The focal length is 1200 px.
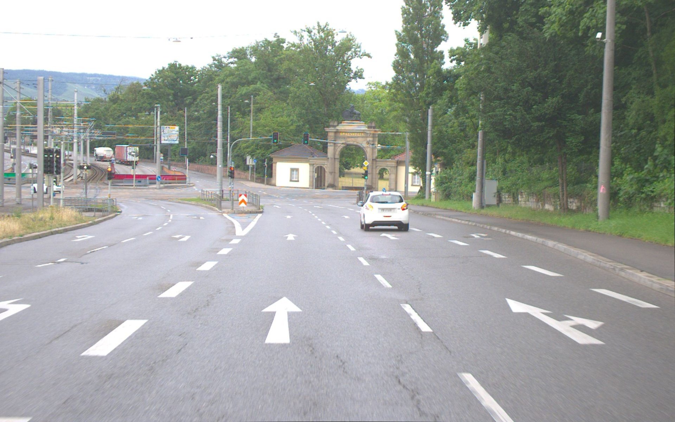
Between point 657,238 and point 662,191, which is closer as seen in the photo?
point 657,238

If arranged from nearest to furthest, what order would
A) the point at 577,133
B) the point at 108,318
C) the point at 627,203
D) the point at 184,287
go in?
the point at 108,318 → the point at 184,287 → the point at 627,203 → the point at 577,133

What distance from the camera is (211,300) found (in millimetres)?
17038

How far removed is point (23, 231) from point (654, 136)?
2293cm

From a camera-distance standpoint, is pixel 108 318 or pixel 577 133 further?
pixel 577 133

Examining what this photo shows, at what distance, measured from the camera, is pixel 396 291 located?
743 inches

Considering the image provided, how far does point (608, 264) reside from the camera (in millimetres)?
24392

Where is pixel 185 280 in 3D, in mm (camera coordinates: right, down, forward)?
(-2655, 1286, 21290)

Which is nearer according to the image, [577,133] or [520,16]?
[577,133]

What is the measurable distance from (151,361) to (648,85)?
40087mm

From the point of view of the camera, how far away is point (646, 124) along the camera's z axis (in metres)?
45.6

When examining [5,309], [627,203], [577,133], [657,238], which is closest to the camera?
[5,309]

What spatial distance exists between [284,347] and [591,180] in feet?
146

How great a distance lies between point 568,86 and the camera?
4967 centimetres

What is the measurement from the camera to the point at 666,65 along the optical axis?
4746 centimetres

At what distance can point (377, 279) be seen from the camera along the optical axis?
2157cm

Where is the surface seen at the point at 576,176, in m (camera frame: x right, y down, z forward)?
(10.21, -1.26, 50.99)

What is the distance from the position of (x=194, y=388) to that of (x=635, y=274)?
13.5 metres

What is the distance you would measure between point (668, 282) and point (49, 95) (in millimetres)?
45247

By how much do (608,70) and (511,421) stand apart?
43.0 m

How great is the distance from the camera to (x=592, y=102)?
162 feet

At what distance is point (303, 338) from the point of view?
1287 cm

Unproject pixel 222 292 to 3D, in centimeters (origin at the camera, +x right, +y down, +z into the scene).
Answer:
(-173, 130, 1842)
